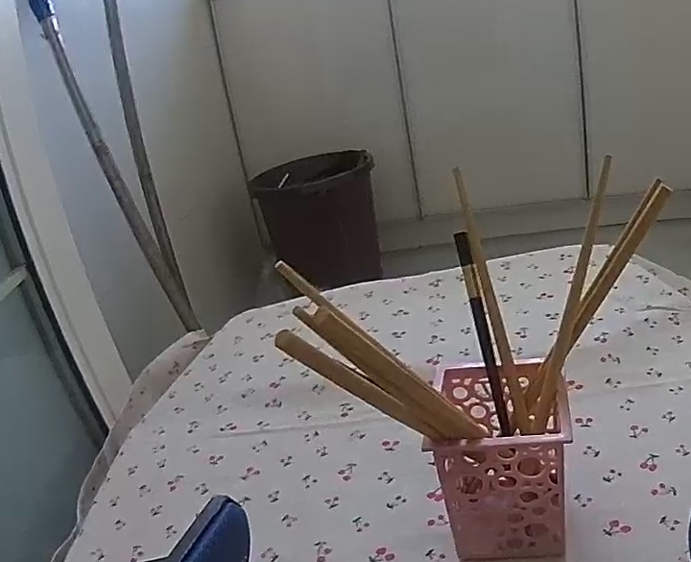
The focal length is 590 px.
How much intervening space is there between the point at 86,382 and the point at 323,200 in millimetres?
665

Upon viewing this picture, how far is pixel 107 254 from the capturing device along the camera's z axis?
0.801 metres

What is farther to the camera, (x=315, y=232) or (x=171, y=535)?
(x=315, y=232)

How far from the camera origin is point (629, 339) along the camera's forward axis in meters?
0.491

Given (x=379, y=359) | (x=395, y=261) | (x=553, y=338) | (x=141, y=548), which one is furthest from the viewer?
(x=395, y=261)

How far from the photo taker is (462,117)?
1303 millimetres

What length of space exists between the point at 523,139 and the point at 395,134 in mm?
295

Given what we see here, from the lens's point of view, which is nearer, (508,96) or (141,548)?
(141,548)

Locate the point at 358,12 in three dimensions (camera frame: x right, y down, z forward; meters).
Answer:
(0.005, -0.596, 1.231)

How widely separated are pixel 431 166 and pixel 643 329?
924mm

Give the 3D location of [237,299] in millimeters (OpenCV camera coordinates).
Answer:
(-235, 36, 1270)

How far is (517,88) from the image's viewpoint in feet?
4.110

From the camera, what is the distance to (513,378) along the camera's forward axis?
1.122ft

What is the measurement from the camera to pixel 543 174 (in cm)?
133.5

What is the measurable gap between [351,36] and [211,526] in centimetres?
129.7

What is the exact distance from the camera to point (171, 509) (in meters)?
0.442

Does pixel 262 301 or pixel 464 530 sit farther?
pixel 262 301

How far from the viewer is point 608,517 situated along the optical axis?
1.092 feet

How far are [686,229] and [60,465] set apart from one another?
1404 millimetres

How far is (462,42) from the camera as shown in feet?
4.025

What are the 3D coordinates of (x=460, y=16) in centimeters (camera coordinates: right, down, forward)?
(22.6, -58.7, 120.2)

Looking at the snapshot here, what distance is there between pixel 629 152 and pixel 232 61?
0.960 metres

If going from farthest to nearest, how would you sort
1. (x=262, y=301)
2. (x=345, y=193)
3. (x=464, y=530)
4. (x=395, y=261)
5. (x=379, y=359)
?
(x=395, y=261)
(x=262, y=301)
(x=345, y=193)
(x=464, y=530)
(x=379, y=359)
